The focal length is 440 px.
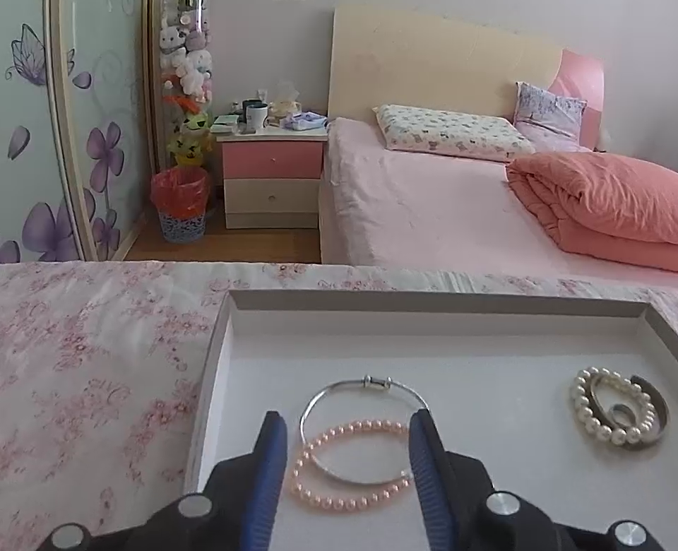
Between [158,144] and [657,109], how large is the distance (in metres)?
2.948

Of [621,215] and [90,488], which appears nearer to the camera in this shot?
[90,488]

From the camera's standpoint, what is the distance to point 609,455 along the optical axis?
0.662 ft

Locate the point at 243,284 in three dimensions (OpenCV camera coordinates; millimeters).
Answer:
(-73, 6, 328)

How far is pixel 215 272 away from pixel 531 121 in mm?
2047

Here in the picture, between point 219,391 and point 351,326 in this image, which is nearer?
point 219,391

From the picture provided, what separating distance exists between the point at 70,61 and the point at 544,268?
5.151 feet

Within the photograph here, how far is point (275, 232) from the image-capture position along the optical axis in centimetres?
196.2

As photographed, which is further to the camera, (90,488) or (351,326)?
(351,326)

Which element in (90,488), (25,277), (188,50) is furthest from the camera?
(188,50)

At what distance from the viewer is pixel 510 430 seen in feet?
0.719

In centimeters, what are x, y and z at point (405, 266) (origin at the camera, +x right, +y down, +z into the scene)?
(14.9, -2.1, 96.4)

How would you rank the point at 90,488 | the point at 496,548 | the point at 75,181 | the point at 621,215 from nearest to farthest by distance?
1. the point at 496,548
2. the point at 90,488
3. the point at 621,215
4. the point at 75,181

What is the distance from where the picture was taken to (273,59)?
1.892 meters

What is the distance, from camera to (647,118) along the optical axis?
6.856ft

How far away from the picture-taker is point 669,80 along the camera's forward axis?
1.949m

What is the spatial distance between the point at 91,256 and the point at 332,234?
2.915 ft

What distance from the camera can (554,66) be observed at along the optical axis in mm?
1886

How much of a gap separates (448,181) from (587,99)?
1285 mm

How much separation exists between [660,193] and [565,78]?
121.9cm

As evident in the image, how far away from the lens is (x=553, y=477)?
192 millimetres

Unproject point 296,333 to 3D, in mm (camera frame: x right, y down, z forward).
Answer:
(-27, 36, 268)

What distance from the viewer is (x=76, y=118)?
1.224m
